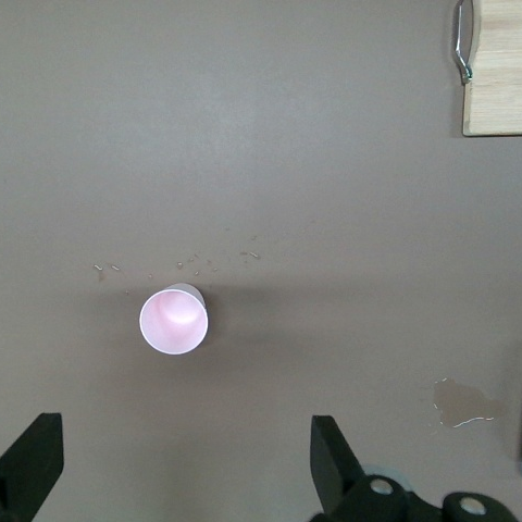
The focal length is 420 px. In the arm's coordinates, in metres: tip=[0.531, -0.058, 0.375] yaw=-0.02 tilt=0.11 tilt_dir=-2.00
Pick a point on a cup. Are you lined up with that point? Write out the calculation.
Cup: pixel (174, 314)
Going straight down, the gripper lands at: (221, 256)
Gap right in the image ≈ -0.060 m
Gap up in the image ≈ -0.070 m
Image right, in the arm's axes = (cos(yaw), sin(yaw)) = (cos(-0.02), sin(-0.02)) = (1.000, -0.020)
Image up, in the arm's axes = (-sin(yaw), cos(yaw)) = (0.020, 1.000)
Move = gap right × image right + gap up × image up = -0.060 × (1.000, -0.020) + (-0.070) × (0.020, 1.000) = (-0.061, -0.069) m
Target = tip + move = (0.531, -0.058) + (-0.061, -0.069) = (0.470, -0.127) m
Distance to move = √((-0.061)² + (-0.069)²) = 0.092 m
Lined up (within 0.02 m)? 0.092 ≥ 0.02, so no
